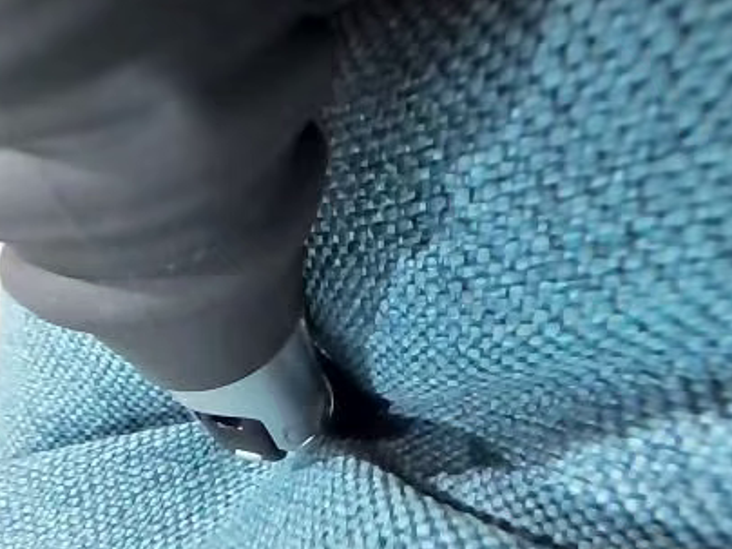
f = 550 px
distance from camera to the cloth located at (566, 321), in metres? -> 0.064m
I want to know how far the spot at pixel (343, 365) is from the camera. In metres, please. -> 0.089m
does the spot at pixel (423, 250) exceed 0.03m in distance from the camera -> yes
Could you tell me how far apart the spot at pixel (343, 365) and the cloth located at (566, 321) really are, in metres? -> 0.037m
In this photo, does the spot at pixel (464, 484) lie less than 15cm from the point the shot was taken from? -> yes
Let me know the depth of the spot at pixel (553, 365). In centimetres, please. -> 6.8cm
